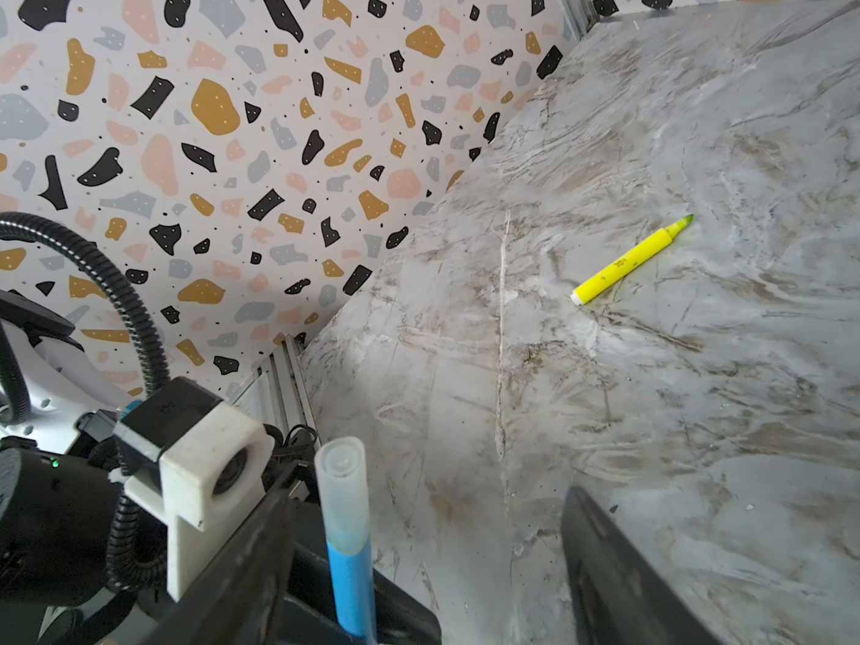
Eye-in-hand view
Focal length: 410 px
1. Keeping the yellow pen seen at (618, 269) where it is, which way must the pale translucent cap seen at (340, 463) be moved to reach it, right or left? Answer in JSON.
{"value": "right"}
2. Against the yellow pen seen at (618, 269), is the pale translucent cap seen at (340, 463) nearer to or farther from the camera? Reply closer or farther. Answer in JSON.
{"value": "closer"}
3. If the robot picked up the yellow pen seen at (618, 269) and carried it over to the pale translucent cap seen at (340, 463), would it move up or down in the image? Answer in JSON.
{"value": "down"}
